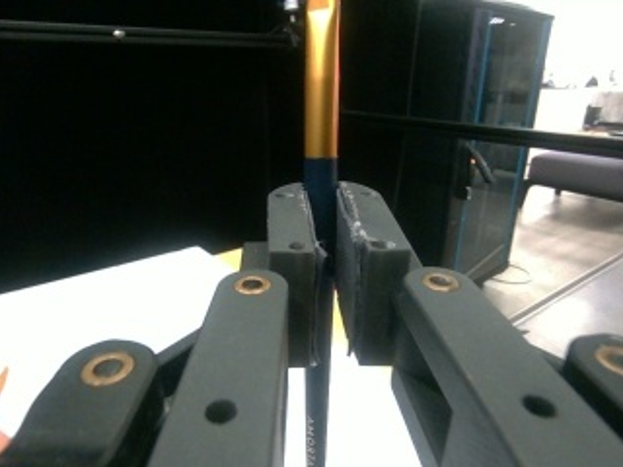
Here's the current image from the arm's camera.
distance from camera to point (131, 191) (feet) = 4.1
distance from camera to point (281, 160) (feet) = 5.0
distance from camera to point (183, 88) (feet) = 4.1
distance from camera to point (113, 240) (feet) = 4.1
distance from camera to point (561, 111) (feet) = 14.4
